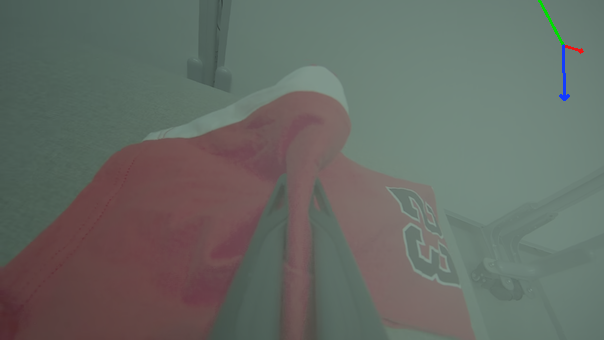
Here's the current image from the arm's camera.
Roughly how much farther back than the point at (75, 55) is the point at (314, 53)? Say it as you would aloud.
twenty-five centimetres

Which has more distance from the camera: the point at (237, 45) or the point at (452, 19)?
the point at (237, 45)

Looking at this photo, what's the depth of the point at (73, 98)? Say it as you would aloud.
twenty-one centimetres

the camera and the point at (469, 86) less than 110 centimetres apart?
yes

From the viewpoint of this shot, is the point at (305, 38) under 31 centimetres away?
no

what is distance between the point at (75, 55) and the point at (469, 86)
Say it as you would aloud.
sixty-eight centimetres

